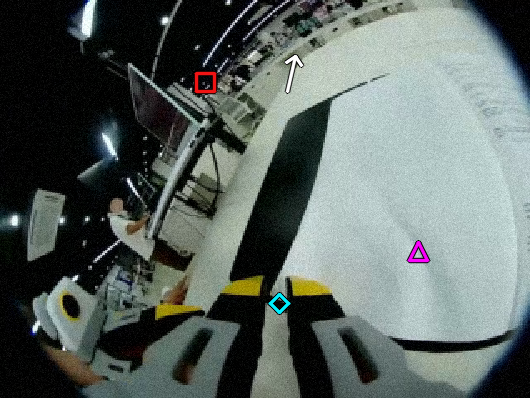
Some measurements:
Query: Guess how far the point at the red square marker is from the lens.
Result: 417.5 centimeters or so.
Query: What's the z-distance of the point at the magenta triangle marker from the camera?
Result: Around 7.5 centimeters.
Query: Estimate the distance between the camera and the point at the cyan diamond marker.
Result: 14.3 centimeters from the camera.
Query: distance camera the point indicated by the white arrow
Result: 215.0 centimeters or so.
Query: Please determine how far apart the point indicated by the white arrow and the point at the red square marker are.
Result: About 343.1 centimeters, straight-line.
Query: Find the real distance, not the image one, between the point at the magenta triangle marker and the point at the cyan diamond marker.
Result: My estimate is 12.3 centimeters.
